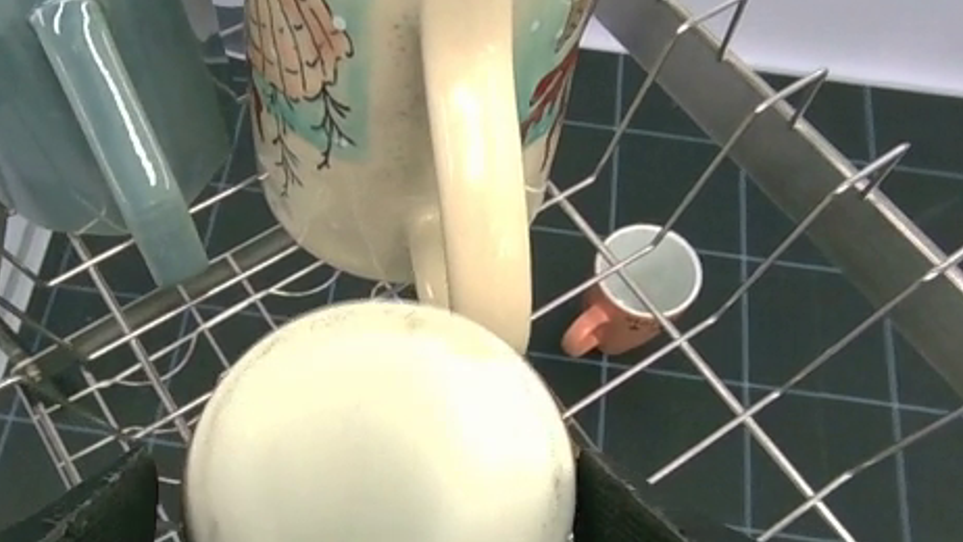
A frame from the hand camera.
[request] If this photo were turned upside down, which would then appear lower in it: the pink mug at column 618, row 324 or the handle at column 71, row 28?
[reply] the handle
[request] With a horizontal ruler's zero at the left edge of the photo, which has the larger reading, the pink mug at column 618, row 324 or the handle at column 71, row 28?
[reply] the pink mug
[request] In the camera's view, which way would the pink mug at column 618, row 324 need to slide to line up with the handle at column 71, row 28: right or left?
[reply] left
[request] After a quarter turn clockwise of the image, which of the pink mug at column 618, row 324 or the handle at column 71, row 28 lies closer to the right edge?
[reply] the handle
